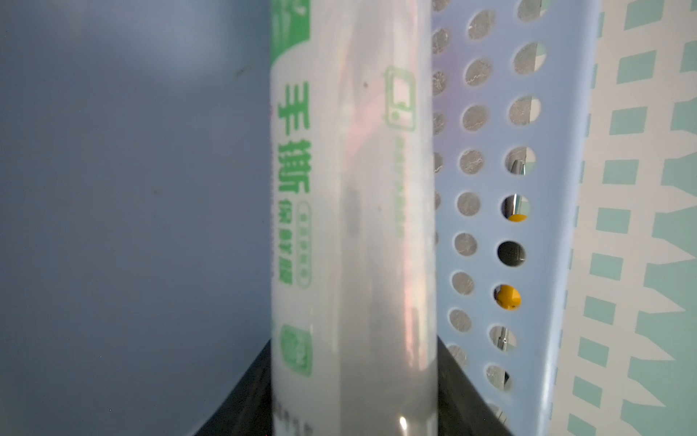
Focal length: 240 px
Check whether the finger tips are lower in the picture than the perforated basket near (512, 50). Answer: Yes.
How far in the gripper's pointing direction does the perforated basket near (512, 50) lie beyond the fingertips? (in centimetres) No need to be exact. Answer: That'd be 4 cm.
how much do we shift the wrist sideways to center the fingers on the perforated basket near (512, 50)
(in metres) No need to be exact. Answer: Roughly 0.06 m right for the perforated basket near (512, 50).
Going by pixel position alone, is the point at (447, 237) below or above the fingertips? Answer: The point at (447, 237) appears above the fingertips in the 2D image.
